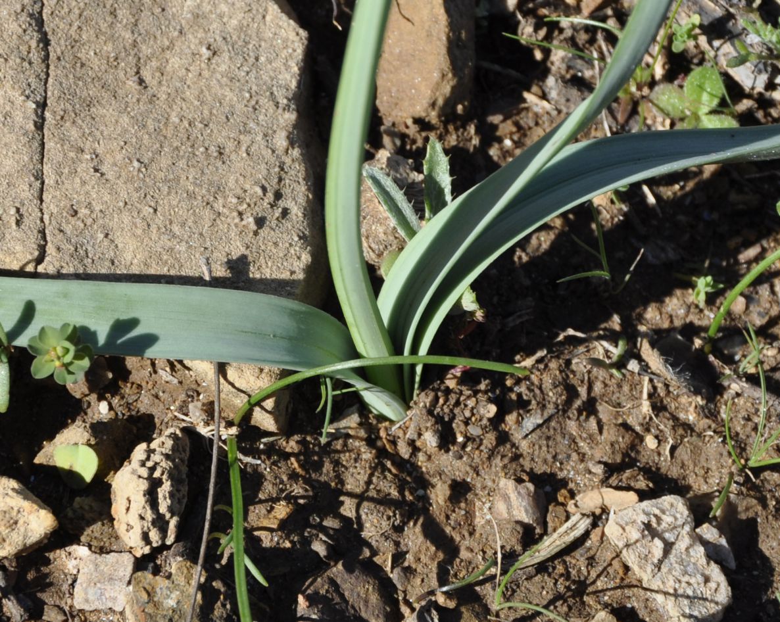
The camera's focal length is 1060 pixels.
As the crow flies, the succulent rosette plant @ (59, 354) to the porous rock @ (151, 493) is six centimetres.
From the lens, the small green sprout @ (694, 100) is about forty-one centimetres away.
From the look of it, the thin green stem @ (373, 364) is thirty-two centimetres from the camera.
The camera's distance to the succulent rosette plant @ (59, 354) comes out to thirty centimetres.
